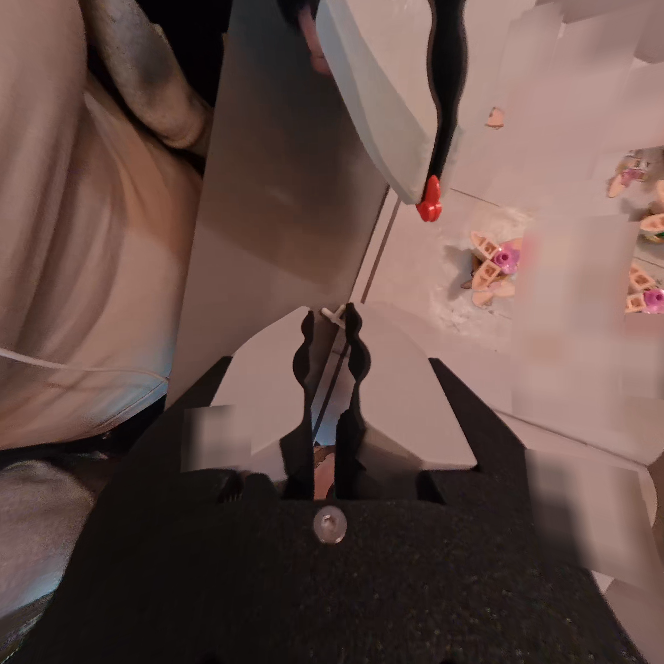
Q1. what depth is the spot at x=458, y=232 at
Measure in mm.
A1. From where the picture was taken, the spot at x=458, y=232 is about 147 millimetres away.

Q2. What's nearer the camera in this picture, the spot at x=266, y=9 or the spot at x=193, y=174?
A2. Between the spot at x=266, y=9 and the spot at x=193, y=174, the one more in the foreground is the spot at x=266, y=9.

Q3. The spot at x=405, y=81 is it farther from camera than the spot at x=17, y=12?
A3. No

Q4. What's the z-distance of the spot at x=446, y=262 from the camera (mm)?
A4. The photo places the spot at x=446, y=262 at a depth of 147 millimetres.

